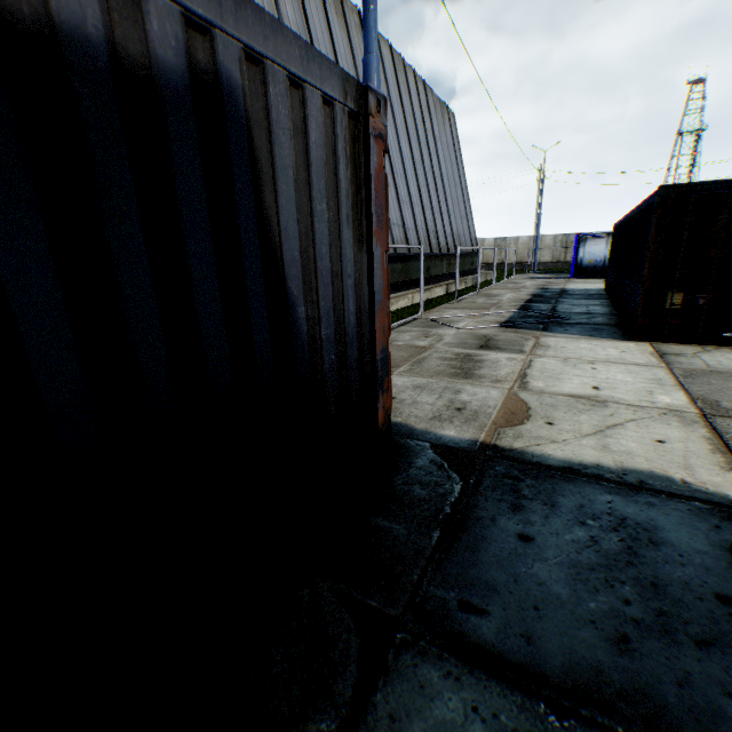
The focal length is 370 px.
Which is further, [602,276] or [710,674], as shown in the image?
[602,276]

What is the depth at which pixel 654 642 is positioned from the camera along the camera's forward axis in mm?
1832

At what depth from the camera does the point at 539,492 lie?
9.86 ft

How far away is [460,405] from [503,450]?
3.87 ft

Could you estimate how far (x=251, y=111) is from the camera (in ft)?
5.69

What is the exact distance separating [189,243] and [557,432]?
3936 millimetres

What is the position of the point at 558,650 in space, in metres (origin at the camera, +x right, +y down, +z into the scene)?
(0.95, 1.41, 1.81)

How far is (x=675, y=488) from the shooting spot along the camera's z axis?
117 inches

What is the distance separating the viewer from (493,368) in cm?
626

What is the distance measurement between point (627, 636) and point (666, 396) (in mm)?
4092

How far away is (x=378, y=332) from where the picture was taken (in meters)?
2.95

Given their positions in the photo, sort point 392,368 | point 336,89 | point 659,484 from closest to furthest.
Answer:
point 336,89, point 659,484, point 392,368

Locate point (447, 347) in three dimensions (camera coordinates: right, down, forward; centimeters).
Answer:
(176, -41, 786)

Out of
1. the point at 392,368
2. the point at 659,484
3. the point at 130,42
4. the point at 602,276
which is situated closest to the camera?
the point at 130,42

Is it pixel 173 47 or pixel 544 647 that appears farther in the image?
pixel 544 647

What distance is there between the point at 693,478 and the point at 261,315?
3.74 m

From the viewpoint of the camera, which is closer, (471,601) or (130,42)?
(130,42)

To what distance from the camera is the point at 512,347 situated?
25.1ft

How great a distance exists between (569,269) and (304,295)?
4115 centimetres

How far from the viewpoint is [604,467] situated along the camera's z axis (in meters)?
3.32

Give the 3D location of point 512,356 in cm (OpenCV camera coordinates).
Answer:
(280, -19, 698)

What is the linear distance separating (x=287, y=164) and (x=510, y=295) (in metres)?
16.6

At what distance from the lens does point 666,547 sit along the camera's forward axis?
2.41m
